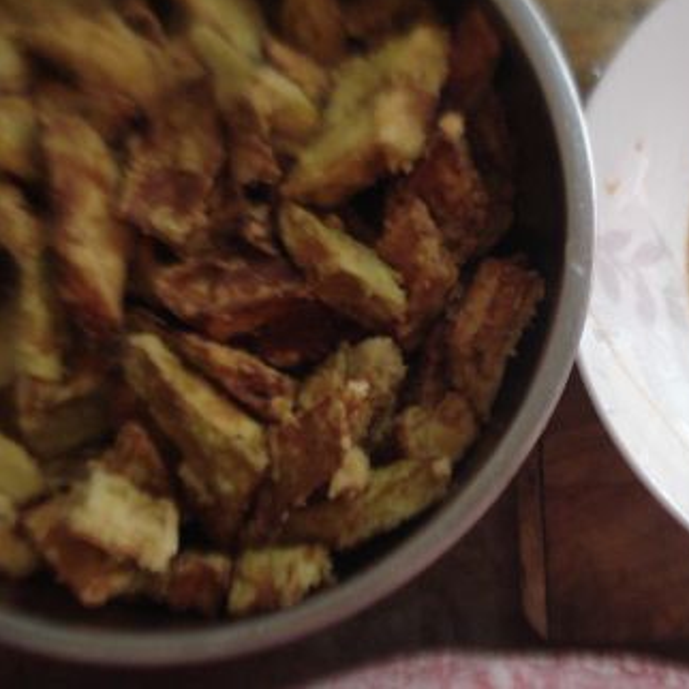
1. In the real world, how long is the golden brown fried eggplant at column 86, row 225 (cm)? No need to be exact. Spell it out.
Six centimetres.
